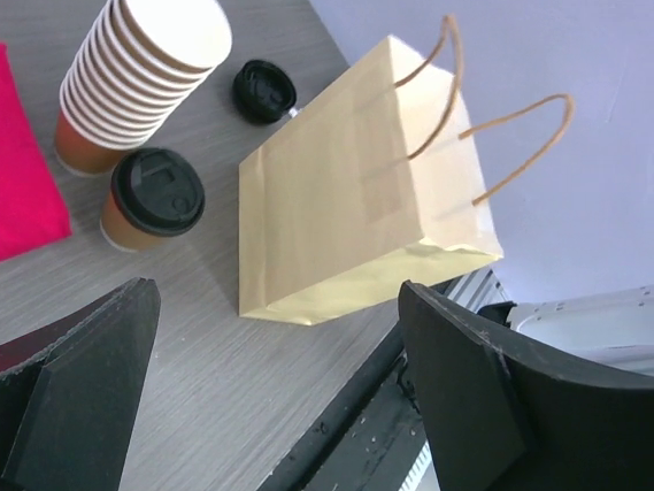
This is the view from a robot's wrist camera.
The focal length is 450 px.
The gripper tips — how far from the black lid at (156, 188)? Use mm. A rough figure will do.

287 mm.

